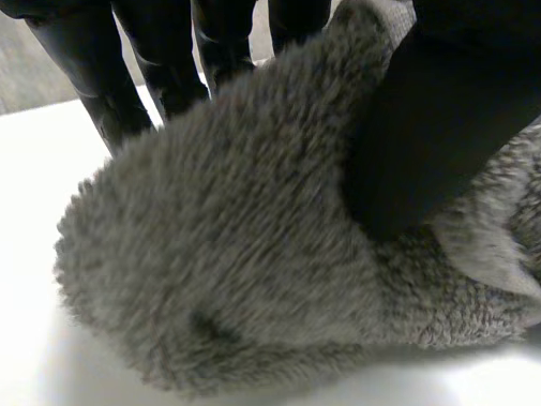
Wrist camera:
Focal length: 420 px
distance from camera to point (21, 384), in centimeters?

19.6

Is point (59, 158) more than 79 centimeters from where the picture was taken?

Nope

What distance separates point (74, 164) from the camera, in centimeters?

36.6

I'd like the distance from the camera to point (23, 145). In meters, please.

0.425

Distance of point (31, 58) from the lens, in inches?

22.6

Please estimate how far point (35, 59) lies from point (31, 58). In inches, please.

0.2

